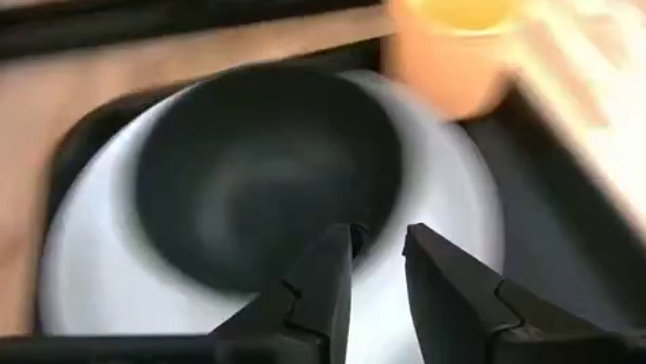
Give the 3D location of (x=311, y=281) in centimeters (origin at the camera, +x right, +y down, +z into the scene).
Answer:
(-0.2, 1.7, 7.5)

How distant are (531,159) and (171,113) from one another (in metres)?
0.241

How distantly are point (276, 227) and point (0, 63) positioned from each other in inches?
13.18

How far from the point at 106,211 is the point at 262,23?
227 mm

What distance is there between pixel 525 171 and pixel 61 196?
1.034 ft

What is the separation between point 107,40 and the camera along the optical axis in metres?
0.414

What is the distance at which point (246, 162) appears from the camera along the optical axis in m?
0.270

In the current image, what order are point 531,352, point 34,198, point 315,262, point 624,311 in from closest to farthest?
point 531,352, point 315,262, point 624,311, point 34,198

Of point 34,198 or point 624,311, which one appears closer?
point 624,311

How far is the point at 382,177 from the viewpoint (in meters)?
0.255

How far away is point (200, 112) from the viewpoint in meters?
0.255

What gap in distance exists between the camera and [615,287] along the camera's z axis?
25.3 cm

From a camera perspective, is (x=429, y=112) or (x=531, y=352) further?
(x=429, y=112)

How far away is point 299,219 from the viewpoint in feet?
0.881

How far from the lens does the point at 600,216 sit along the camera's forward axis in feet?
0.885

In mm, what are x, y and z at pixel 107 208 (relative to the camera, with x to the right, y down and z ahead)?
(-139, 17, 292)

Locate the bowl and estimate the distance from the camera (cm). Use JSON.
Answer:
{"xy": [265, 174], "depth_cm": 27.3}

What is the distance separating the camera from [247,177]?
0.889 feet
